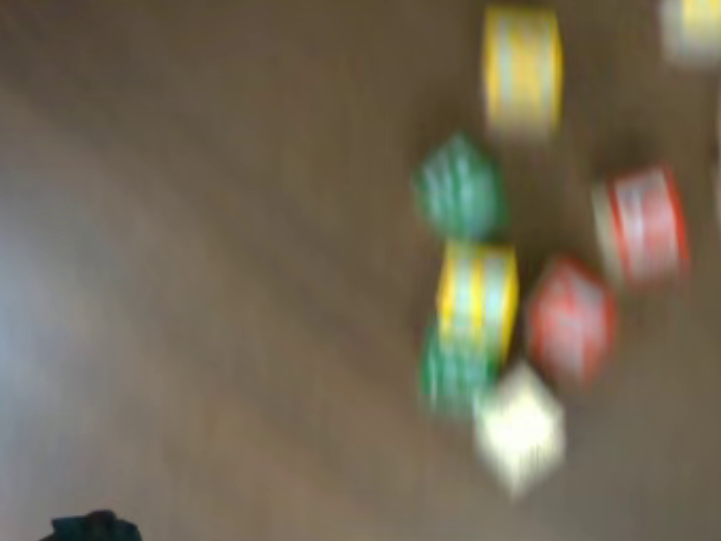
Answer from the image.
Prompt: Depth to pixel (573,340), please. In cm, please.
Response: 28.5

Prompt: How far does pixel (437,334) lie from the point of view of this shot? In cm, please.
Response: 29.4

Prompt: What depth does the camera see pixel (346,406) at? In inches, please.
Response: 13.0

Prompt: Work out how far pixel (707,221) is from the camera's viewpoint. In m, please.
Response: 0.307

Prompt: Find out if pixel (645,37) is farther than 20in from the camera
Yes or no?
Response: No.

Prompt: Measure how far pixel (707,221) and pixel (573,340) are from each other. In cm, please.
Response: 9.3

